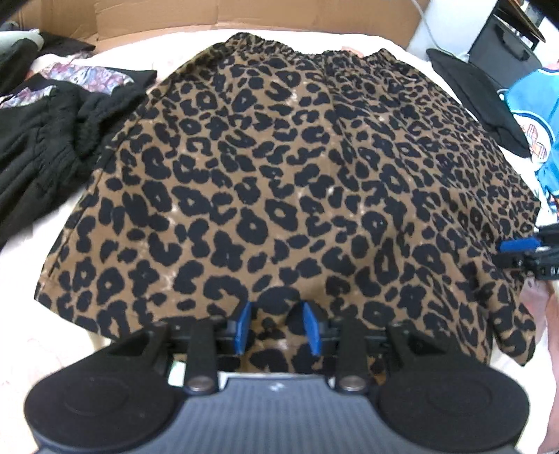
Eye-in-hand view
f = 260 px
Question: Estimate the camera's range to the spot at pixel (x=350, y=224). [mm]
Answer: 182 mm or so.

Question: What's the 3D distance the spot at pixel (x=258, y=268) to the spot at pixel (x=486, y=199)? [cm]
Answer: I'd say 29.5 cm.

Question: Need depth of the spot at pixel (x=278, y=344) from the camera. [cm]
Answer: 15.4 cm.

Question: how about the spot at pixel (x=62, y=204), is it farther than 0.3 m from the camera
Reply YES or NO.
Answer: NO

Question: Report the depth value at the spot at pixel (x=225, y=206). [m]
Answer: About 0.184 m.

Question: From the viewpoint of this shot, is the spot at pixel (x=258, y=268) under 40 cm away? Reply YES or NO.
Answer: YES

